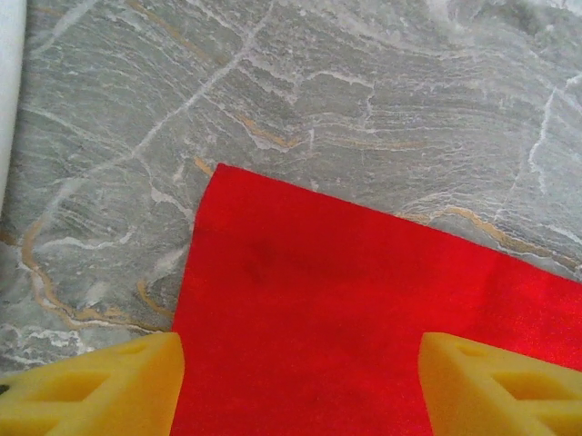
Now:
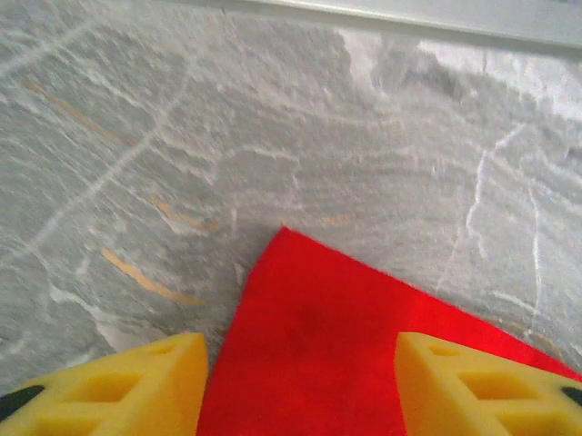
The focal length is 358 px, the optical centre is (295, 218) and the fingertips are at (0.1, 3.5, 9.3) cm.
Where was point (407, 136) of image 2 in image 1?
[478, 69]
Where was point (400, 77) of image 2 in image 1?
[476, 9]
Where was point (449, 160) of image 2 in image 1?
[518, 95]
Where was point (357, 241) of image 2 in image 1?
[423, 167]
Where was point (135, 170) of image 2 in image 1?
[225, 88]
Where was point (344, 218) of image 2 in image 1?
[412, 144]
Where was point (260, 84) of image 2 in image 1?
[340, 11]
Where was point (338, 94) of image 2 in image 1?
[414, 24]
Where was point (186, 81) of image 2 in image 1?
[272, 5]
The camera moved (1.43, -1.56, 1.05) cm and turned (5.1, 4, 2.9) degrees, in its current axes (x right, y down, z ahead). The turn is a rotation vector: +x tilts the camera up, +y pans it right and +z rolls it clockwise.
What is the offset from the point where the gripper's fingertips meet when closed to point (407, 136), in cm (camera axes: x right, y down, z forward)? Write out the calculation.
In image 1: (478, 69)
Lens distortion: small
With the camera's turn undone = (478, 69) rotated by (-5.1, -4, -2.9) degrees = (436, 101)
Disparity in y = 101 - 136 = -35 px
Pixels from centre = 101 - 218 = -117 px
Depth = (focal length * move down - pixels from centre * move ahead) / disparity = (358 * (-1.56) - (-117) * 1.05) / (-35) = (-558.48 - (-122.85)) / (-35) = -435.63 / (-35) = 12.4 cm
Right of the camera = (x - centre x) * depth / focal length = (407 - 295) * 12.4 / 358 = 3.9 cm
Down from the camera = (y - centre y) * depth / focal length = (136 - 218) * 12.4 / 358 = -2.8 cm
Offset = (right, down, depth) - fingertips = (3.9, -2.8, 12.4) - (0.1, 3.5, 9.3) = (3.8, -6.3, 3.1) cm
Between the fingers? no
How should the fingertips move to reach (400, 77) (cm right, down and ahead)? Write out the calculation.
In image 1: (476, 9)
Lens distortion: small
With the camera's turn undone = (476, 9) rotated by (-5.1, -4, -2.9) degrees = (429, 48)
Disparity in x = 429 - 400 = 29 px
Pixels from centre = 429 - 295 = 134 px
Depth = (focal length * move right - pixels from centre * move ahead) / disparity = (358 * 1.43 - 134 * 1.05) / 29 = (511.94 - 140.7) / 29 = 371.24 / 29 = 12.8 cm
Right of the camera = (x - centre x) * depth / focal length = (400 - 295) * 12.8 / 358 = 3.8 cm
Down from the camera = (y - centre y) * depth / focal length = (77 - 218) * 12.8 / 358 = -5.0 cm
Offset = (right, down, depth) - fingertips = (3.8, -5.0, 12.8) - (0.1, 3.5, 9.3) = (3.7, -8.5, 3.5) cm
Between the fingers? no
